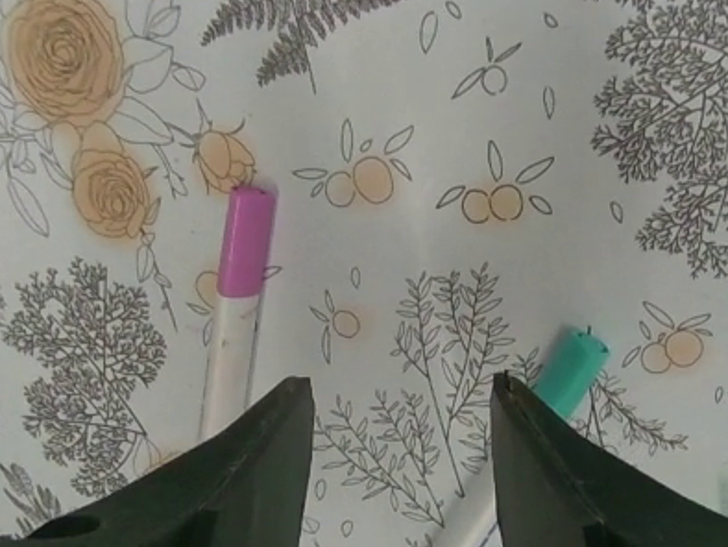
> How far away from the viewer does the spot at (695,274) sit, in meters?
0.182 metres
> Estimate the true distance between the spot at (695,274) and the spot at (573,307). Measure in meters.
0.032 metres
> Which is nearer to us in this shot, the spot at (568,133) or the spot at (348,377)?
The spot at (568,133)
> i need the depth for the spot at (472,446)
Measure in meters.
0.212 metres
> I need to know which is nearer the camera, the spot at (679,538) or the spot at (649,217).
The spot at (679,538)
